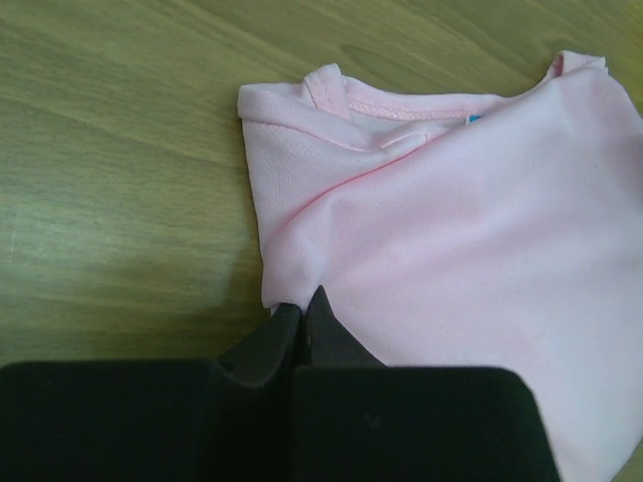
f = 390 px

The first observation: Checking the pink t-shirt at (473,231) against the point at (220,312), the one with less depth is the point at (220,312).
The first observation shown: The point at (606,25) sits 11.2 inches from the camera.
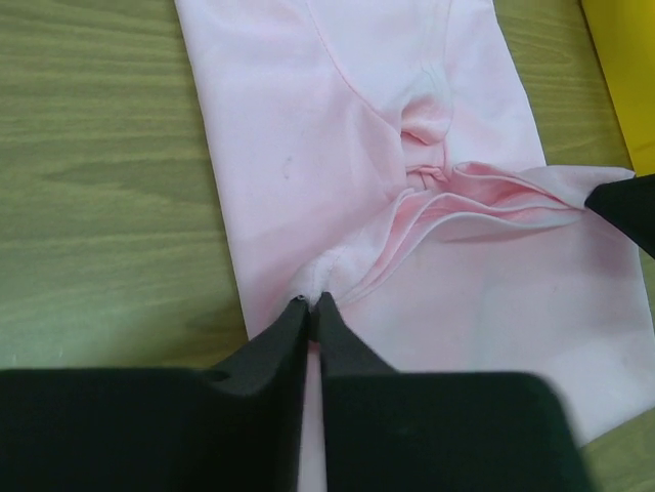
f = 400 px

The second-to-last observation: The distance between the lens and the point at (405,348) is 6.6 inches.
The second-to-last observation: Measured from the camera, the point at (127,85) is 5.3 inches away.
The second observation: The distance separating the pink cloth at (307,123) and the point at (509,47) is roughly 8.0 inches.
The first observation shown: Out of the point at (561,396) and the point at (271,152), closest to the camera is the point at (271,152).
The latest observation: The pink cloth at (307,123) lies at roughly 8.5 inches from the camera.
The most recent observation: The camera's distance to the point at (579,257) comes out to 9.4 inches.
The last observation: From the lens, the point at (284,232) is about 7.9 inches away.
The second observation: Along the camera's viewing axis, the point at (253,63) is 8.3 inches out.
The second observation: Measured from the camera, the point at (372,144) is 8.8 inches away.
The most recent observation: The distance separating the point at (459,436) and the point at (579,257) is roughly 9.9 inches.
